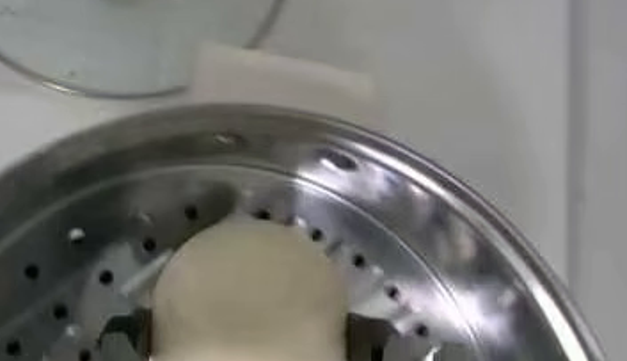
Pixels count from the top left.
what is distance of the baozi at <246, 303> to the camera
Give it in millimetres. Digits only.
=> 223
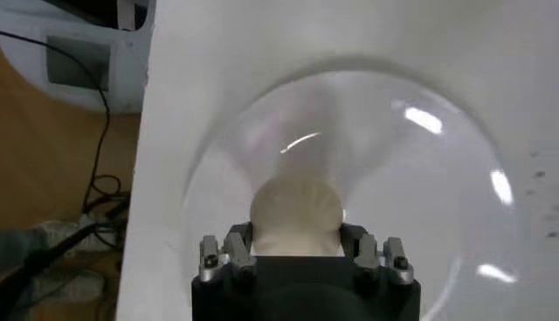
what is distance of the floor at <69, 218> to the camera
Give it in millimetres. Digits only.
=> 962
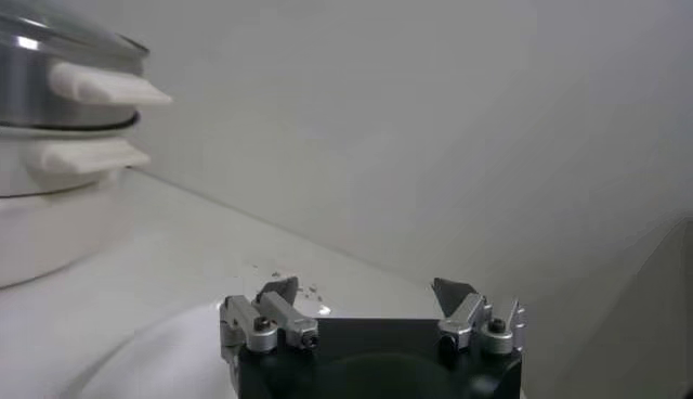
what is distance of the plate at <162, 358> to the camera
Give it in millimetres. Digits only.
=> 277
